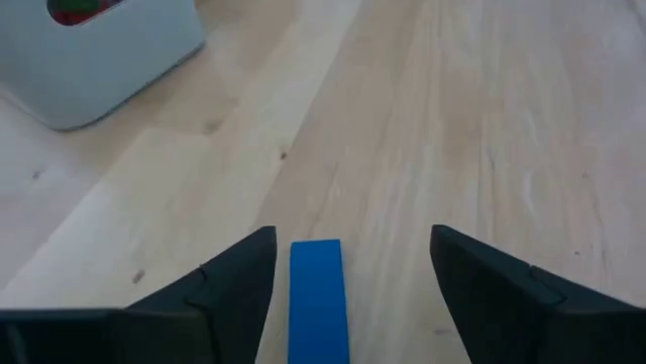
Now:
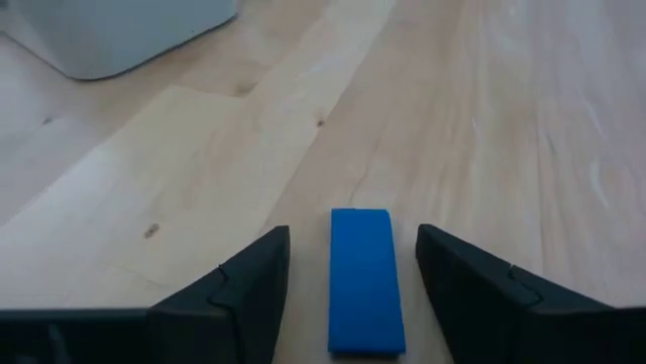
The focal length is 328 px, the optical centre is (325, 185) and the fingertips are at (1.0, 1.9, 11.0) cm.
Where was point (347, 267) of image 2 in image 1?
[305, 298]
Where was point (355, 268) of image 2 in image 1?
[311, 299]
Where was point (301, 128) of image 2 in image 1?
[265, 164]
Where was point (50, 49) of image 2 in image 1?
[28, 103]
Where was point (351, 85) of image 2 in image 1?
[311, 113]
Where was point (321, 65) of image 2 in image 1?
[284, 93]
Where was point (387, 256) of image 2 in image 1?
[338, 286]
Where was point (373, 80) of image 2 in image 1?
[332, 105]
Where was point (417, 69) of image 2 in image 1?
[372, 89]
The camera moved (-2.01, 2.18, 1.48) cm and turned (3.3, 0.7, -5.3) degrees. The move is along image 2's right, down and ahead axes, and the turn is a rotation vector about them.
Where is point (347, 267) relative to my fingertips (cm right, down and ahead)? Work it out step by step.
In image 1: (305, 298)
Lens distortion: small
Without the rotation = (305, 298) rotated by (-3.3, -0.7, 5.3) degrees = (289, 317)
Shift in x = 289 - 347 = -58 px
Pixels from centre = 289 - 325 = -36 px
Depth = (focal length * move right - pixels from centre * move ahead) / shift = (328 * (-2.01) - (-36) * 1.48) / (-58) = (-659.28 - (-53.28)) / (-58) = -606 / (-58) = 10.4 cm
Right of the camera = (x - centre x) * depth / focal length = (347 - 325) * 10.4 / 328 = 0.7 cm
Down from the camera = (y - centre y) * depth / focal length = (267 - 185) * 10.4 / 328 = 2.6 cm
From the fingertips = (right, down, depth) - fingertips = (0.7, 2.6, 10.4) - (1.0, 1.9, 11.0) = (-0.3, 0.7, -0.6) cm
Is that point where the fingertips would close? yes
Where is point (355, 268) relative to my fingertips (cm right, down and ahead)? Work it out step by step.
In image 1: (311, 299)
Lens distortion: small
Without the rotation = (311, 299) rotated by (-3.3, -0.7, 5.3) degrees = (295, 319)
Shift in x = 295 - 355 = -60 px
Pixels from centre = 295 - 325 = -30 px
Depth = (focal length * move right - pixels from centre * move ahead) / shift = (328 * (-2.01) - (-30) * 1.48) / (-60) = (-659.28 - (-44.4)) / (-60) = -614.88 / (-60) = 10.2 cm
Right of the camera = (x - centre x) * depth / focal length = (355 - 325) * 10.2 / 328 = 0.9 cm
Down from the camera = (y - centre y) * depth / focal length = (268 - 185) * 10.2 / 328 = 2.6 cm
From the fingertips = (right, down, depth) - fingertips = (0.9, 2.6, 10.2) - (1.0, 1.9, 11.0) = (-0.1, 0.7, -0.8) cm
Is that point where the fingertips would close? yes
